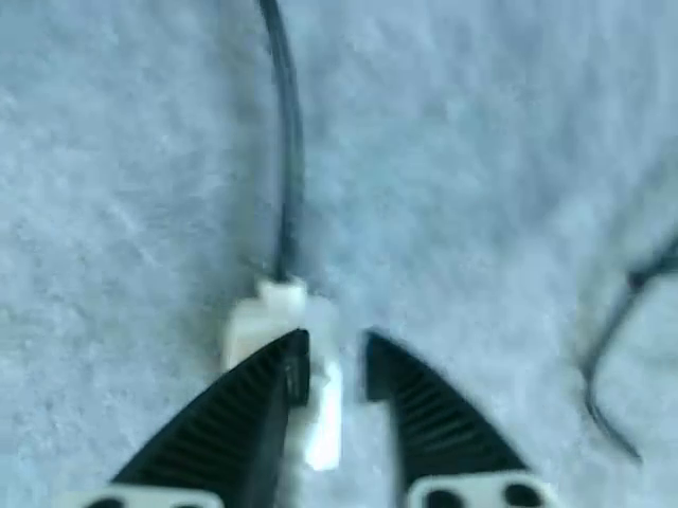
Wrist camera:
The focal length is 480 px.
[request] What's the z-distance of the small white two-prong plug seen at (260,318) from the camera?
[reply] The camera is 13.6 centimeters from the small white two-prong plug seen at (260,318).
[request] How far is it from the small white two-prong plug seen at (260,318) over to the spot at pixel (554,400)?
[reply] I get 9.9 centimeters.
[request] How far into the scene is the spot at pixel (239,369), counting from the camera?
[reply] Close to 10.8 centimeters.
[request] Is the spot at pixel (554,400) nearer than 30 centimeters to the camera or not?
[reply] yes
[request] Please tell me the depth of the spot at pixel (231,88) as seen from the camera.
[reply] Estimated at 11.4 centimeters.
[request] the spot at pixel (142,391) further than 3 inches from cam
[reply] yes
